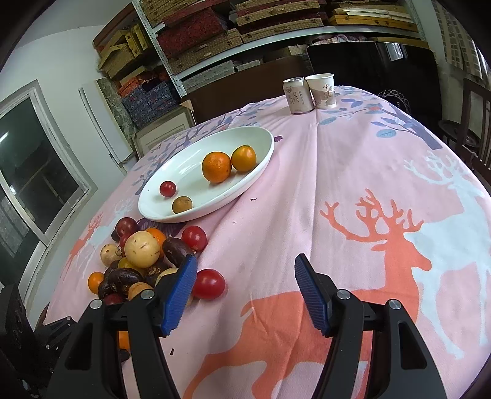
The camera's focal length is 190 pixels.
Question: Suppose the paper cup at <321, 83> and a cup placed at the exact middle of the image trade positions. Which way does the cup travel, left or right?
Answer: Right.

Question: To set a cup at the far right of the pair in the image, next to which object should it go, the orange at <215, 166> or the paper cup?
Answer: The paper cup.

